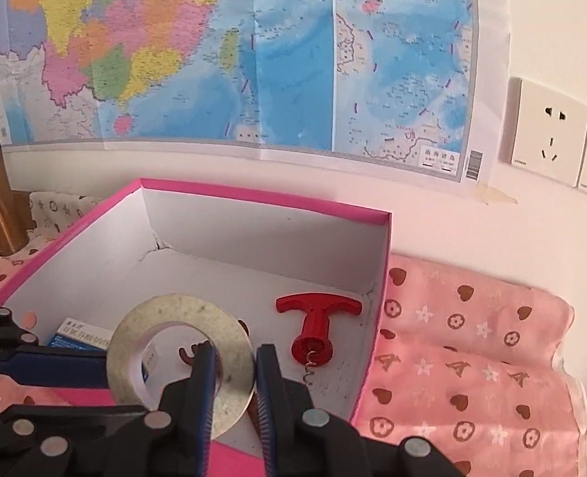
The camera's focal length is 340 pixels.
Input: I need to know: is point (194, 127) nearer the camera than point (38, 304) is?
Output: no
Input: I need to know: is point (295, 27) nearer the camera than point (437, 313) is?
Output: yes
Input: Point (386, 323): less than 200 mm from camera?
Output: no
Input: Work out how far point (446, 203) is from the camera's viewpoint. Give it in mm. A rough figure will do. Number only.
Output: 316
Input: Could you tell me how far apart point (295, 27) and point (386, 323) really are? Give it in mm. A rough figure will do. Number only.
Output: 310
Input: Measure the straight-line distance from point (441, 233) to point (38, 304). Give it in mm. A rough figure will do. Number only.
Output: 412
